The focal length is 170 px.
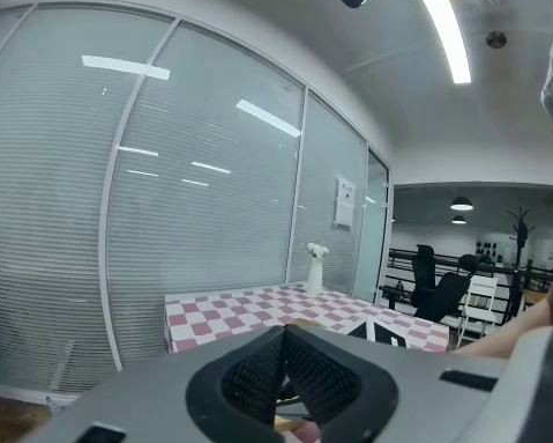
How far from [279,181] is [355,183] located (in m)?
0.994

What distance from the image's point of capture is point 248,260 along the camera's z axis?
3.316 ft

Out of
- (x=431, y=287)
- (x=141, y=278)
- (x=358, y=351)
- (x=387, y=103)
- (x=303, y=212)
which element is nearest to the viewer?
(x=358, y=351)

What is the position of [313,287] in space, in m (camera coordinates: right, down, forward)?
(0.223, 0.397, 0.991)

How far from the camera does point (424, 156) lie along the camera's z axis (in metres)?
2.064

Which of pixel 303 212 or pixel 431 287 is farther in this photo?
pixel 431 287

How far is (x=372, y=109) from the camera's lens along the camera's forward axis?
1.989m

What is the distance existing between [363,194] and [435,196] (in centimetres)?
422.1

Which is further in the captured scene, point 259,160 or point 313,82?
point 313,82

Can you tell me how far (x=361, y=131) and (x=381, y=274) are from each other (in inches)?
79.03

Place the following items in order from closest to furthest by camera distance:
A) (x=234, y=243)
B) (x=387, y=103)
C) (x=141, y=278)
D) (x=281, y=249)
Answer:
1. (x=141, y=278)
2. (x=234, y=243)
3. (x=281, y=249)
4. (x=387, y=103)

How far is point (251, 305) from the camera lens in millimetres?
757

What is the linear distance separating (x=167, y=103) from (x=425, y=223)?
6.012 metres

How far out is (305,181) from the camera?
1.274m

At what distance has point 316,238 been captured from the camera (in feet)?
4.517

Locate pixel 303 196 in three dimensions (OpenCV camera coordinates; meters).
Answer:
(0.194, -0.188, 1.265)

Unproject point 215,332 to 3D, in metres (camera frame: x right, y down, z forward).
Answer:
(-0.210, 0.372, 0.504)

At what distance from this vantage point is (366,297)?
2096 millimetres

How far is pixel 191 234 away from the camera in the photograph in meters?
0.818

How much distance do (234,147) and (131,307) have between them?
0.984m

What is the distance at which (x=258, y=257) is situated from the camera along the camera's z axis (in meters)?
1.050

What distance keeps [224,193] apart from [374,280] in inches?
93.25

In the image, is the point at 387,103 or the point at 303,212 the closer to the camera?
the point at 303,212
